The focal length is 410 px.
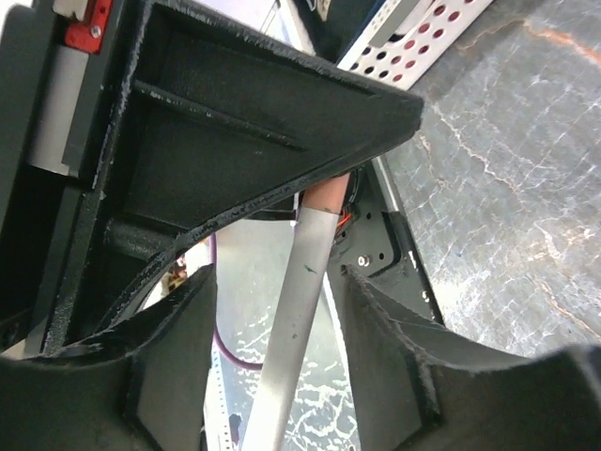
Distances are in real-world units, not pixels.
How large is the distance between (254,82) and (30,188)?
63 mm

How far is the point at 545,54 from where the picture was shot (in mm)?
259

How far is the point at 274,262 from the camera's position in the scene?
0.538 meters

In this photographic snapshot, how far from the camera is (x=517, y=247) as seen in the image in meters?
0.270

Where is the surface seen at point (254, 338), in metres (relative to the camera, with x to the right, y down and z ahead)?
(-0.067, 0.162, 0.578)

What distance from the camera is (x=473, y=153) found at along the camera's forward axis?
0.299 meters

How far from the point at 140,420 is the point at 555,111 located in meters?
0.280

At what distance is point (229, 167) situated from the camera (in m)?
0.115

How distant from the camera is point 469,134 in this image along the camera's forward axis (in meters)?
0.302

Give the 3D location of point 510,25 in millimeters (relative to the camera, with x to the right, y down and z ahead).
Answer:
(141, -134, 278)

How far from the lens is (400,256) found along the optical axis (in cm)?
35.3

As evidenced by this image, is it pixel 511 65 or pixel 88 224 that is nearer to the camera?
pixel 88 224

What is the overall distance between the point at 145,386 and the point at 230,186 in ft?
0.203

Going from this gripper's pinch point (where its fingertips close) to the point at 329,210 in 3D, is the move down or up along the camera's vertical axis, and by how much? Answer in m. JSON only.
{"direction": "up", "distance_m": 0.022}

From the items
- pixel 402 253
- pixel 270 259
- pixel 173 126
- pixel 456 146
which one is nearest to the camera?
pixel 173 126

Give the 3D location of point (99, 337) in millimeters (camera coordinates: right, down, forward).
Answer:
(-41, 23, 81)

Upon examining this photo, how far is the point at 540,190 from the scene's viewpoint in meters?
0.259

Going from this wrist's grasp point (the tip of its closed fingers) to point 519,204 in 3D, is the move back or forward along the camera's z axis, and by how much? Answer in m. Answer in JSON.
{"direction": "forward", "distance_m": 0.120}

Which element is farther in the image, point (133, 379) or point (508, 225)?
point (508, 225)

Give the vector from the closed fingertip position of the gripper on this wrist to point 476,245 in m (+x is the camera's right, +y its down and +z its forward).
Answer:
(0.134, -0.003, 0.145)

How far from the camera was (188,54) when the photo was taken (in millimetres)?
110

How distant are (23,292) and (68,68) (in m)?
0.056

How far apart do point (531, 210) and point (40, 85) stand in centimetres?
27.0

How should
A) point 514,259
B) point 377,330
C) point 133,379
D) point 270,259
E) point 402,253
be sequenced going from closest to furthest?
point 133,379 < point 377,330 < point 514,259 < point 402,253 < point 270,259

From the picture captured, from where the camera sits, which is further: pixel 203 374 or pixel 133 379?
pixel 203 374

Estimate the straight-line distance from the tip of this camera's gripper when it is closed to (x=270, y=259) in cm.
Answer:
40.1

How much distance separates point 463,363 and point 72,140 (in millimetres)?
91
